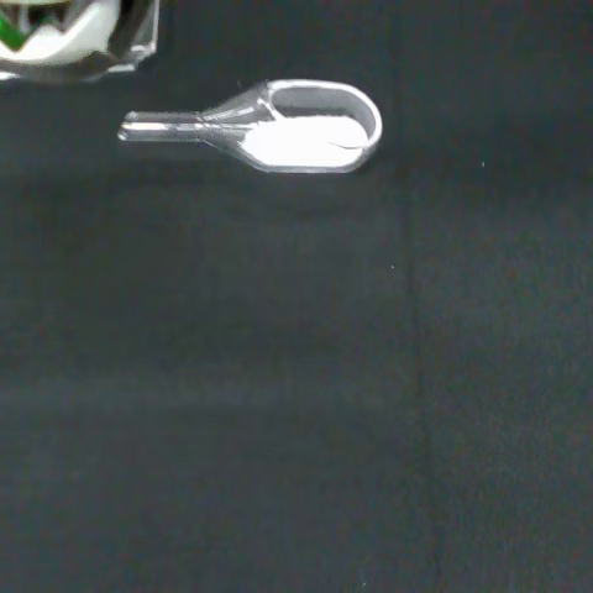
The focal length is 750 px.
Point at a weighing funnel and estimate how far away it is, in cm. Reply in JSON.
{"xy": [277, 127], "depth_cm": 31.6}
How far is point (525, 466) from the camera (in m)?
0.25
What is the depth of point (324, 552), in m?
0.24
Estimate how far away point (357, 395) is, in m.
0.26
